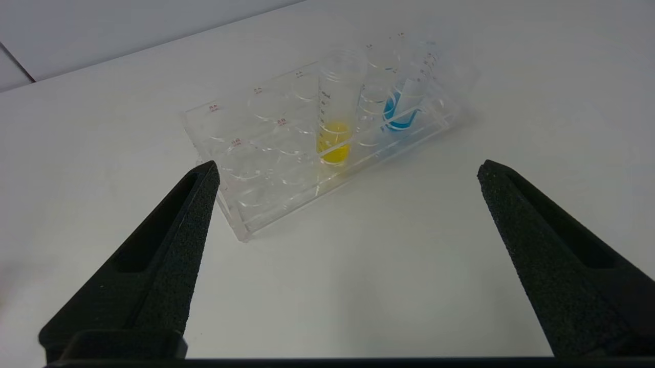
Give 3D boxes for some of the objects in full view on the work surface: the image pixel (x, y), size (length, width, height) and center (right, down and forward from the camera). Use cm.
clear plastic tube rack: [278, 145]; [32.2, 14.4, 12.2]; [3.1, -10.9, 29.7] cm

